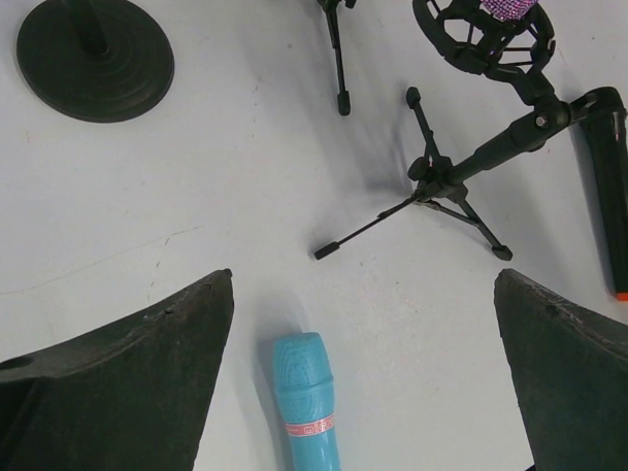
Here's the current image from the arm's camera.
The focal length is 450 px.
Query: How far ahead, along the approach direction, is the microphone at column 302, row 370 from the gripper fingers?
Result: That'd be 5 cm.
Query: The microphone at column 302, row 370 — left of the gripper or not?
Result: Yes.
